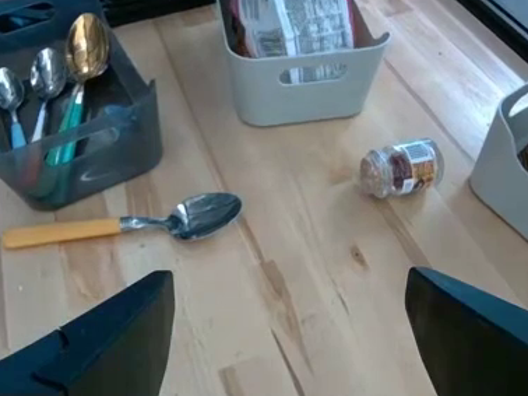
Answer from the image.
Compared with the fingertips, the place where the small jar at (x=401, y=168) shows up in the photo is higher.
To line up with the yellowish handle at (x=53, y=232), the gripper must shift left.
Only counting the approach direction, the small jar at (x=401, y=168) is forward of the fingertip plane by 248 millimetres.
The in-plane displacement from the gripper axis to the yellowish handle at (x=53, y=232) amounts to 171 millimetres to the left and 81 millimetres down.
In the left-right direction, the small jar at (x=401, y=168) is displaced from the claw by 101 millimetres to the right.
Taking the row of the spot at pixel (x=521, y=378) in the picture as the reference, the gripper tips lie above it.
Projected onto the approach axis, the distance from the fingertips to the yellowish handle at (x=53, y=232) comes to 234 millimetres.
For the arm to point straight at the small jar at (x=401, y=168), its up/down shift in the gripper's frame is 33 millimetres down.
